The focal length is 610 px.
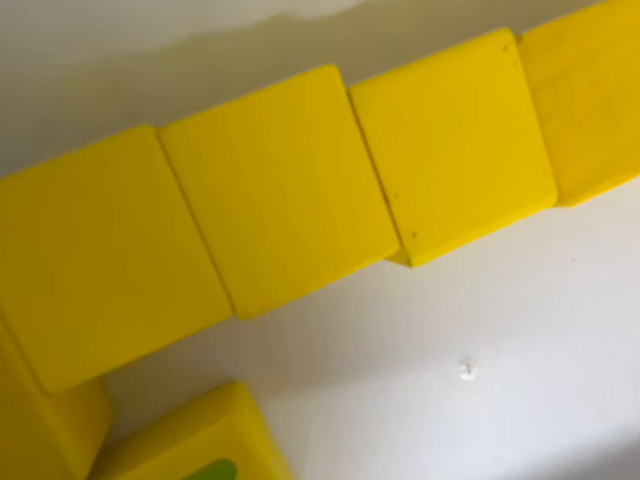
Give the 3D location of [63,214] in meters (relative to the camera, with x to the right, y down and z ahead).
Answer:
(-0.037, -0.003, 0.099)

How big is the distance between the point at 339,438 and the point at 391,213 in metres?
0.054

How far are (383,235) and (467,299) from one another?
41 mm

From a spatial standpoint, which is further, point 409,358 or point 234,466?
point 409,358

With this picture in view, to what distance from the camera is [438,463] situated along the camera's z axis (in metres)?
0.136

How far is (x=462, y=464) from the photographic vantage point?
13.6 centimetres

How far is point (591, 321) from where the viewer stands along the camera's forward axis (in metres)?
0.140

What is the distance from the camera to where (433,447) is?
0.135 meters

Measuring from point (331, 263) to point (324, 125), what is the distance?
0.068ft

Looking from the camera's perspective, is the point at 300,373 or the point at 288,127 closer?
the point at 288,127

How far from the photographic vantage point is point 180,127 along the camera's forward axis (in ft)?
0.331

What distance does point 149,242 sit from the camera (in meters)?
0.100

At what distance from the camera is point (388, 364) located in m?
0.134

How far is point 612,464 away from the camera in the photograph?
0.464ft

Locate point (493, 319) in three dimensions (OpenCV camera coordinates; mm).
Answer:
(41, 17, 136)

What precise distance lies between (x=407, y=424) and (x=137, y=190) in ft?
0.244

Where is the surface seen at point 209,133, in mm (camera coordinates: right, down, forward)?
(-16, -15, 101)

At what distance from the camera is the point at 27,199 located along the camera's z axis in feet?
0.323

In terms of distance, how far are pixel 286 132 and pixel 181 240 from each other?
0.023m

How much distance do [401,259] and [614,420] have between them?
79 millimetres
